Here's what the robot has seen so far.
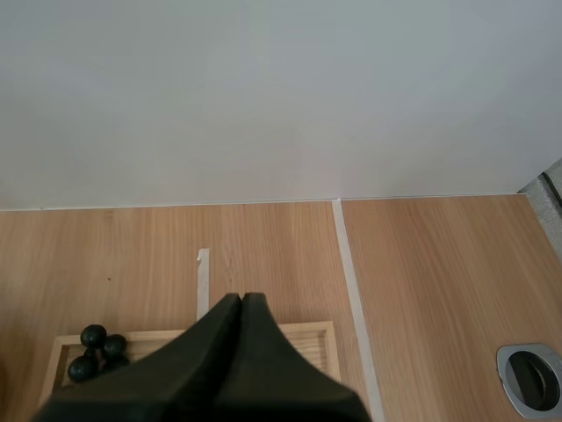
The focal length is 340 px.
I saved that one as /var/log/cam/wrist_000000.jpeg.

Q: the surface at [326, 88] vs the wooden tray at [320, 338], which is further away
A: wooden tray at [320, 338]
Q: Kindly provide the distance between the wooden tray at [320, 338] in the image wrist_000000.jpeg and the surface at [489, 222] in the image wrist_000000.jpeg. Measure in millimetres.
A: 275
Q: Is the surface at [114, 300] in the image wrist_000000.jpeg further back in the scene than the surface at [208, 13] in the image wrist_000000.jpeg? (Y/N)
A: Y.
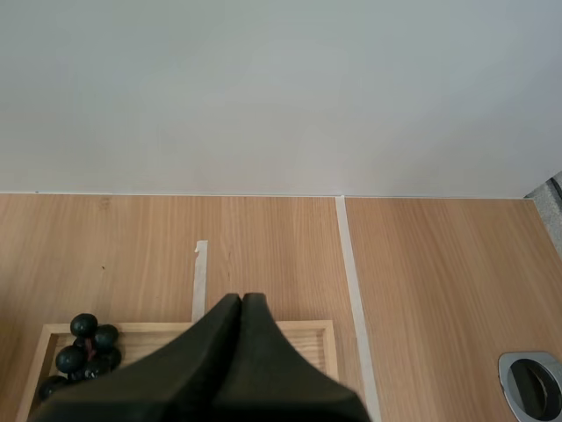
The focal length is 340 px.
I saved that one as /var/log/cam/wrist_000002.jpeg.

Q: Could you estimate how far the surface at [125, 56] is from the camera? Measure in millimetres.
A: 240
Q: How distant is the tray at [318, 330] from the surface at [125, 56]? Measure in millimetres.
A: 283
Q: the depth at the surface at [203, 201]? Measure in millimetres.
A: 404
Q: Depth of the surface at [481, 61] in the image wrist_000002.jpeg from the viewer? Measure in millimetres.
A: 262
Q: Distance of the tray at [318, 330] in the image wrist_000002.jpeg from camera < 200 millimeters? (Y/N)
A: N.
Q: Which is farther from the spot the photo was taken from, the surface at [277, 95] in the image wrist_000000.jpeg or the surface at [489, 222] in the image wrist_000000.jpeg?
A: surface at [489, 222] in the image wrist_000000.jpeg
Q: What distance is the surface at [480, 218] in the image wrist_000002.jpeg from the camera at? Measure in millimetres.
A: 436
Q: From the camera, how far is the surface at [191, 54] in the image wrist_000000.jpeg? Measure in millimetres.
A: 240
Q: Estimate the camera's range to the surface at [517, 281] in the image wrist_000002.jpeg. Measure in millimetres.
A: 397
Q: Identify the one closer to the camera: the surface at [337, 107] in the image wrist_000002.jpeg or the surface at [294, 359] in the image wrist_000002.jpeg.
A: surface at [294, 359] in the image wrist_000002.jpeg
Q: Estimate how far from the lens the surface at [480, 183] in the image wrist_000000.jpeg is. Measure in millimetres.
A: 437
